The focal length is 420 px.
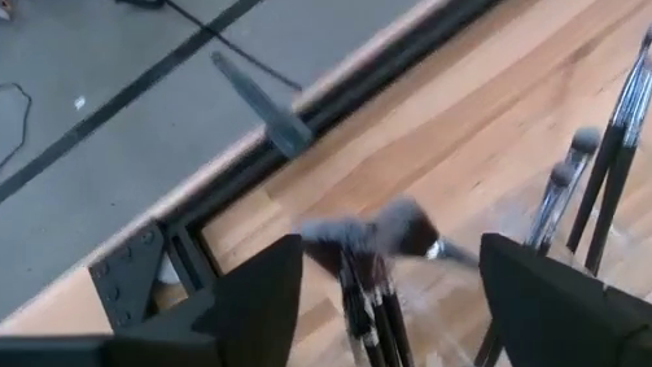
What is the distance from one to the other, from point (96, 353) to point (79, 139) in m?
1.77

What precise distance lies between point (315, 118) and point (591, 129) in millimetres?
180

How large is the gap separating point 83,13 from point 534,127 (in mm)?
1949

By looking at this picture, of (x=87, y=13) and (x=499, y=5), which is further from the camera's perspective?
(x=87, y=13)

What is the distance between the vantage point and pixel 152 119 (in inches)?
58.56

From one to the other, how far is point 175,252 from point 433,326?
0.585 feet

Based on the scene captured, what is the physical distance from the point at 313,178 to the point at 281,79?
44.57 inches

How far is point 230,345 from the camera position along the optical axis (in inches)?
2.44

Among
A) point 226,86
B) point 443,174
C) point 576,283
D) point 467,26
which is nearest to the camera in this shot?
point 576,283

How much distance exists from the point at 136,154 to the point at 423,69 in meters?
1.37

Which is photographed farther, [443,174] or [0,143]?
[0,143]

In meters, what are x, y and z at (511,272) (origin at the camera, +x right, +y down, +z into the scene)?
(0.039, 0.019, 0.085)

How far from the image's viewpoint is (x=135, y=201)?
1419 millimetres

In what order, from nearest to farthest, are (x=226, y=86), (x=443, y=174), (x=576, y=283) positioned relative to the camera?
(x=576, y=283) → (x=443, y=174) → (x=226, y=86)

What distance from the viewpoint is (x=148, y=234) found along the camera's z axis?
301 millimetres

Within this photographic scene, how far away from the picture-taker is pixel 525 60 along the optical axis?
276mm

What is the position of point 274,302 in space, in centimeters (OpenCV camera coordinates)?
(-1.0, 2.3, 8.1)

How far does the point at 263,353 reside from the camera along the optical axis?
0.249 ft

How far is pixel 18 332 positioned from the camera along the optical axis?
341mm

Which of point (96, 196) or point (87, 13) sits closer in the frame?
point (96, 196)

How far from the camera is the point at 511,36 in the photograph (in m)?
0.28

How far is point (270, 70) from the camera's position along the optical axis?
1.40m

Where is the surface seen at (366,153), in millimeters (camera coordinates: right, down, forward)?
(29, -21, 293)
